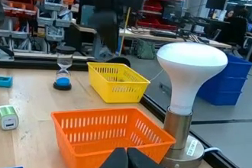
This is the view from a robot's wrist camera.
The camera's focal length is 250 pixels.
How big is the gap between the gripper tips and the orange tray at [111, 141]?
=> Approximately 30.8 cm
